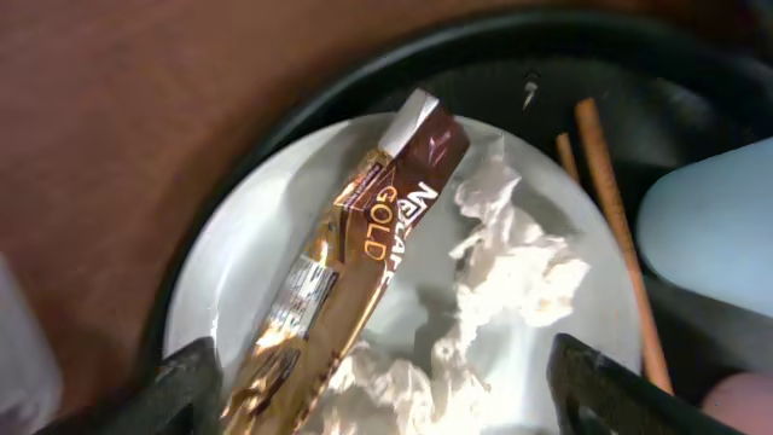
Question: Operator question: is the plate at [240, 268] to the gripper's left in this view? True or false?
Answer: true

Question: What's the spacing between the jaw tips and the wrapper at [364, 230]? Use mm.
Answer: I'd put it at 63 mm.

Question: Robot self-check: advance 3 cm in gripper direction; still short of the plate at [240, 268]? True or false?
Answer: true

